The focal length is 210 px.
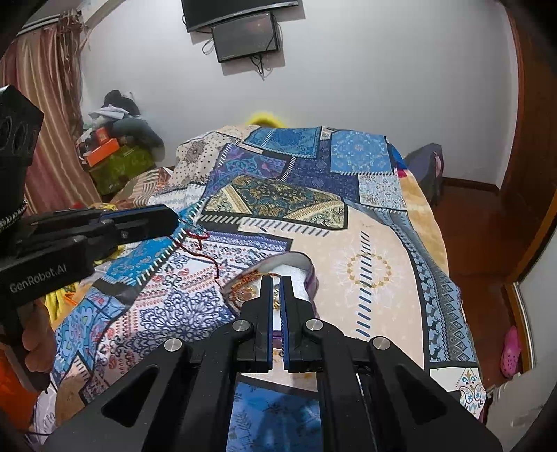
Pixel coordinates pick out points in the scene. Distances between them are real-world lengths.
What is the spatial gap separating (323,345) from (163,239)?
13.08 inches

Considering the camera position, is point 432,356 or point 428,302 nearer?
point 432,356

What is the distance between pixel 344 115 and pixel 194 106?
1.057m

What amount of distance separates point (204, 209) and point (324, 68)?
4.032 feet

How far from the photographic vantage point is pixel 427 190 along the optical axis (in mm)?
1035

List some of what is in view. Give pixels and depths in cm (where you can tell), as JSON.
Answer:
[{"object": "purple heart-shaped tin", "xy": [306, 268], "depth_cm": 22.1}, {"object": "patchwork bedspread", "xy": [366, 278], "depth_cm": 21.8}, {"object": "blue cloth", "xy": [275, 410], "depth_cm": 12.7}, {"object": "red string", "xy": [206, 256]}]

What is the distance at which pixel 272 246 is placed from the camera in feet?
0.975

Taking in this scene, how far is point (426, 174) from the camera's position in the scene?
101.8 centimetres

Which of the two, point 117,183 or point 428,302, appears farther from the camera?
point 117,183

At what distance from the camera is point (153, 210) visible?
121mm

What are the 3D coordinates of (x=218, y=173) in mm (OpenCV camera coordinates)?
(-134, -143, 521)

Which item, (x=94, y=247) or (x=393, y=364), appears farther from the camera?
(x=94, y=247)

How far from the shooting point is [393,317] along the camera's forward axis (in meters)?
0.172

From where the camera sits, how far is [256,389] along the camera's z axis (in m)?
0.146

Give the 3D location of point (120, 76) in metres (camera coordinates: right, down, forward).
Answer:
(-1.295, -1.317, 1.131)

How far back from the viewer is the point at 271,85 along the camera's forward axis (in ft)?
3.784

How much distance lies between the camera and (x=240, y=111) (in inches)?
51.59

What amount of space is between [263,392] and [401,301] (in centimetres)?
16.0
